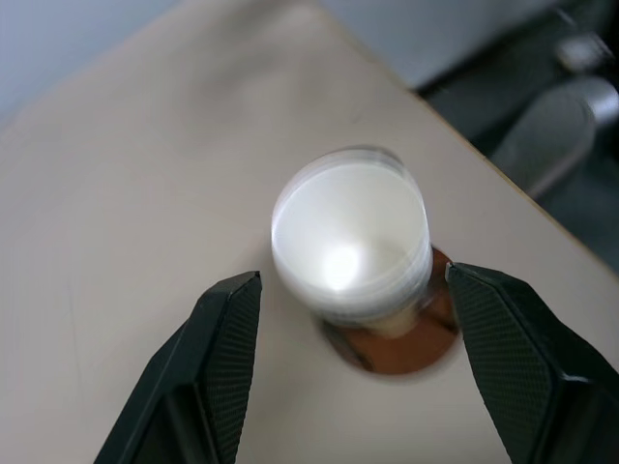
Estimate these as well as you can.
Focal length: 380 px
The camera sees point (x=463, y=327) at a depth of 3.7 in.
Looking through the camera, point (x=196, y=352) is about 2.6 in away.
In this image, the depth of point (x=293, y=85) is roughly 14.9 in.
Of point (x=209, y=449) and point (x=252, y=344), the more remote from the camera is point (x=252, y=344).
